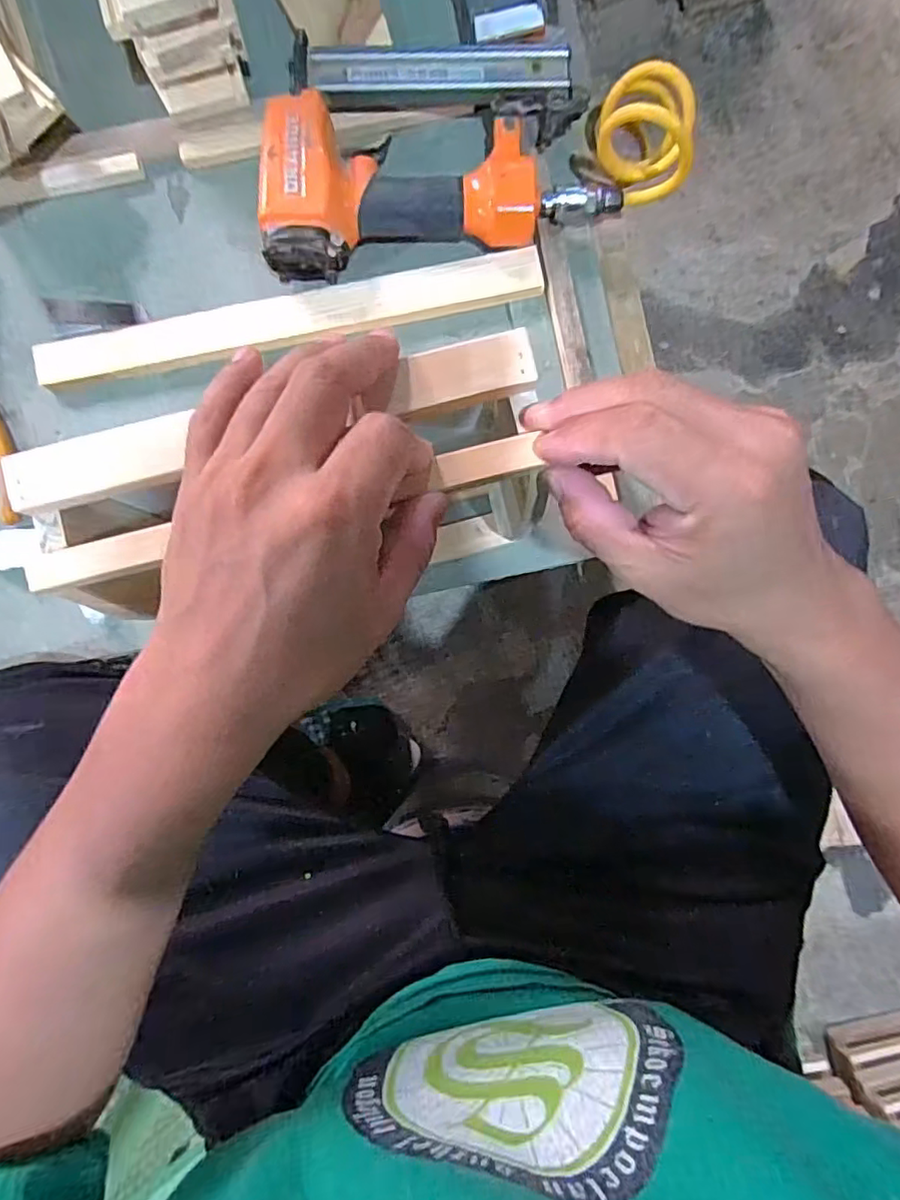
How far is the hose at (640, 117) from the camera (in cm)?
41.6
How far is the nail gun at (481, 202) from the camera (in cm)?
43.4
